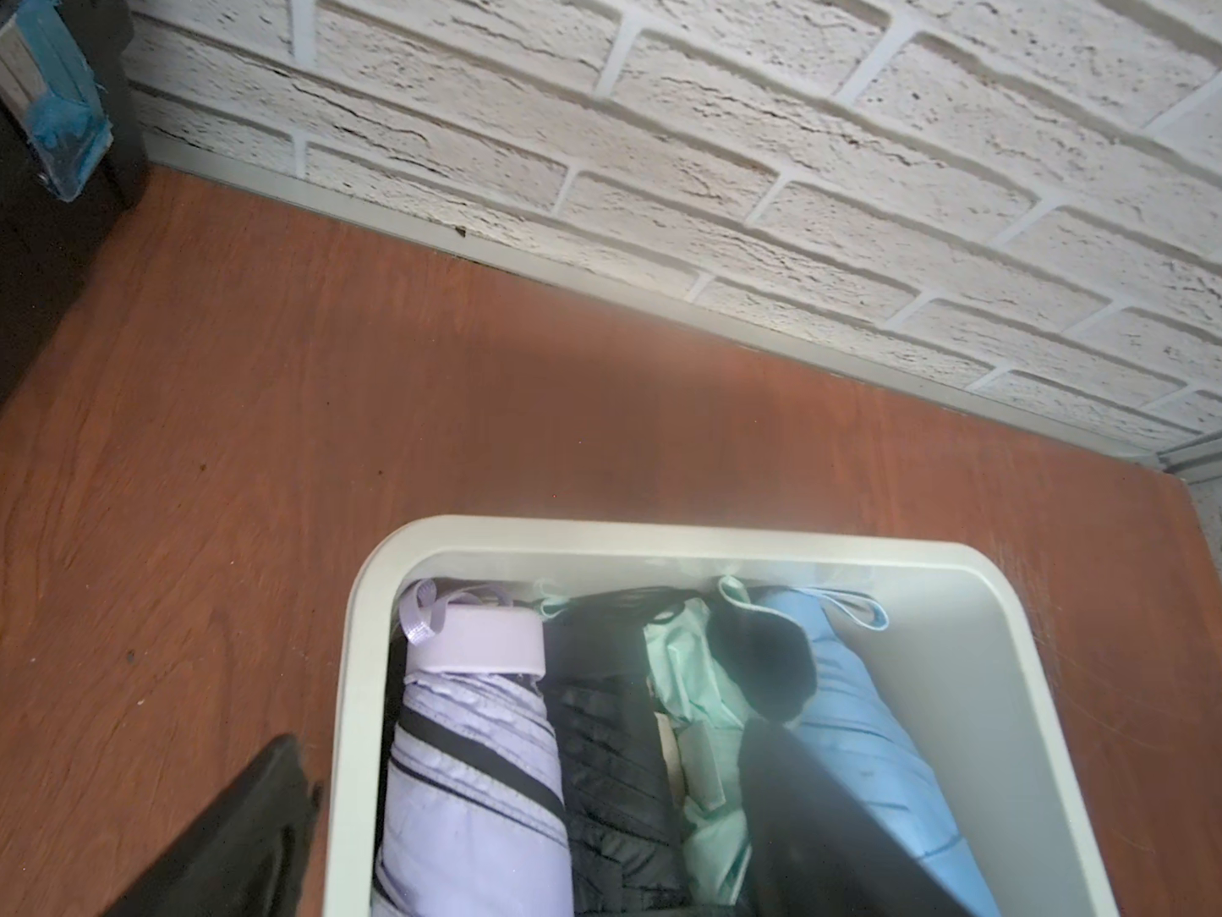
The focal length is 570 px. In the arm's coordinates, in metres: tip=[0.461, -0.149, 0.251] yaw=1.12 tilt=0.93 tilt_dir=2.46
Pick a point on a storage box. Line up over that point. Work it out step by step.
Storage box: pixel (955, 665)
Going straight down, the gripper lands at: (436, 724)
Offset right in the image ≈ 0.248 m
Offset up in the image ≈ 0.020 m
Image right, in the arm's axes = (cos(yaw), sin(yaw)) = (cos(1.12), sin(1.12)) = (0.436, 0.900)
Image up, in the arm's axes = (-sin(yaw), cos(yaw)) = (-0.900, 0.436)
Move = offset right · image right + offset up · image up = 0.248 · (0.436, 0.900) + 0.020 · (-0.900, 0.436) = (0.090, 0.232) m
New position = tip + move = (0.461, -0.149) + (0.090, 0.232) = (0.551, 0.083) m
Distance to move = √(0.090² + 0.232²) = 0.249 m
Lined up before moving (within 0.02 m)? 0.249 ≥ 0.02, so no
